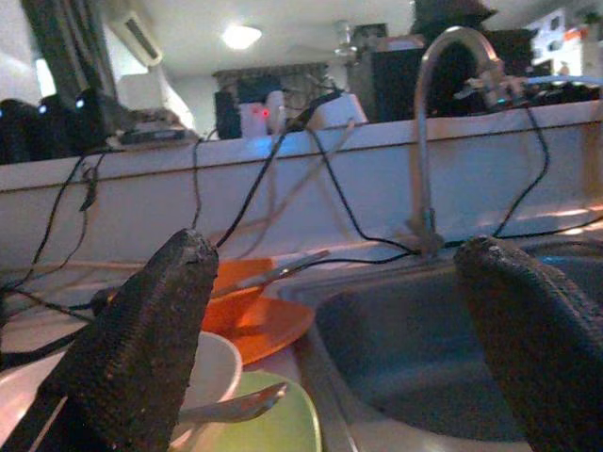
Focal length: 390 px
Quick one: depth of point (x=28, y=124)? Tell me briefly.
=> The depth at point (x=28, y=124) is 24.0 in.
Where along the depth axis is point (x=389, y=391), counting from the camera? Tell me briefly.
=> Along the camera's viewing axis, point (x=389, y=391) is 21.8 in out.
Estimate how far from the lens point (x=382, y=425) is. Tell me briefly.
=> Point (x=382, y=425) appears at a camera distance of 10.2 in.
Need to know the nearer one: point (x=315, y=106) or point (x=539, y=307). Use a full sentence.
=> In this photo, of point (x=315, y=106) and point (x=539, y=307), the one closer to the camera is point (x=539, y=307).
Find the depth of point (x=29, y=348). Tell me briefly.
=> In camera coordinates, point (x=29, y=348) has a depth of 18.3 in.
Give me the range from the camera to point (x=234, y=129). Tell me briefly.
=> The image puts point (x=234, y=129) at a depth of 25.7 in.
Tell me how far it is between point (x=315, y=106) and point (x=382, y=425). Tell me briefly.
=> The estimated distance from point (x=382, y=425) to point (x=315, y=106) is 18.9 in.
